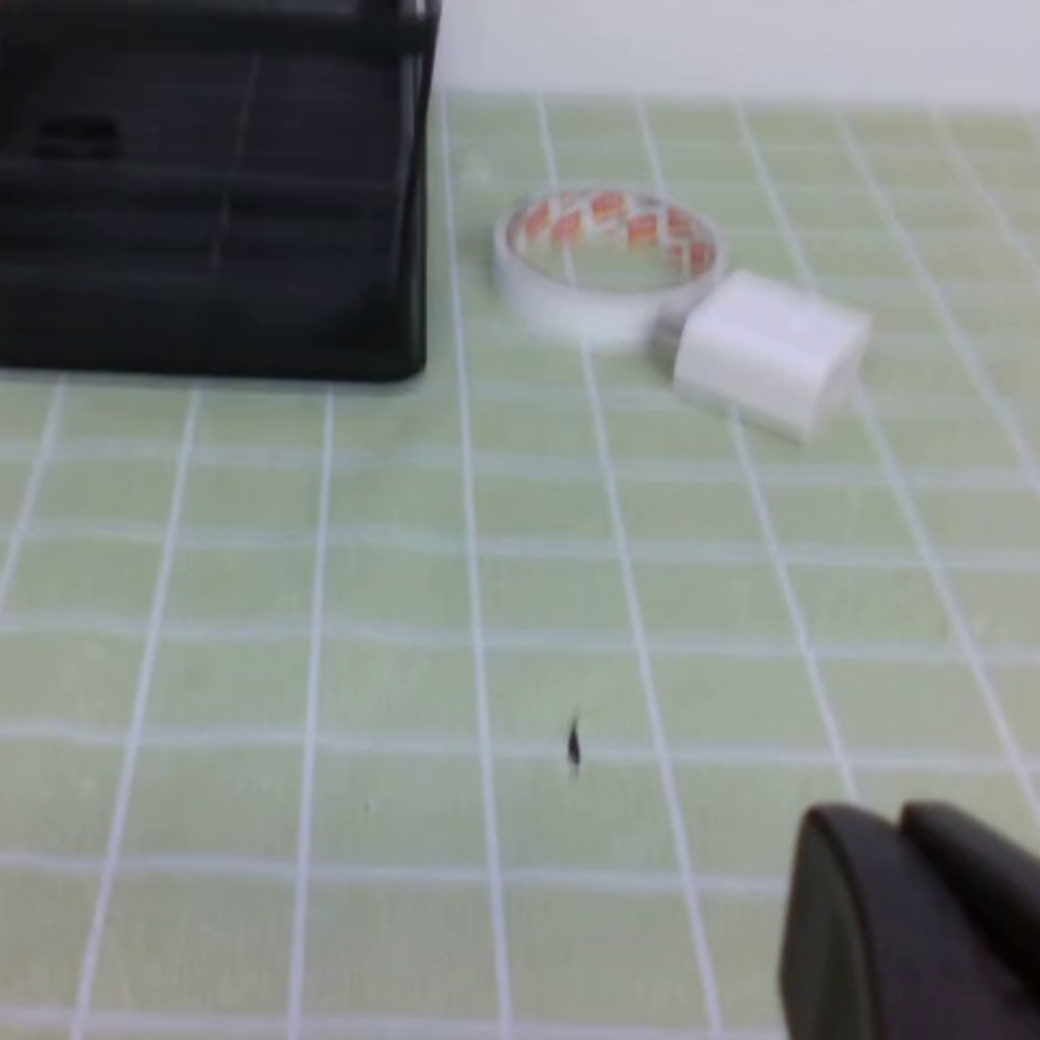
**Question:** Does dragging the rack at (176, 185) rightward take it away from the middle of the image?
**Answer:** no

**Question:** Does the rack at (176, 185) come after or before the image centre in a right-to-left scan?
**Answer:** after

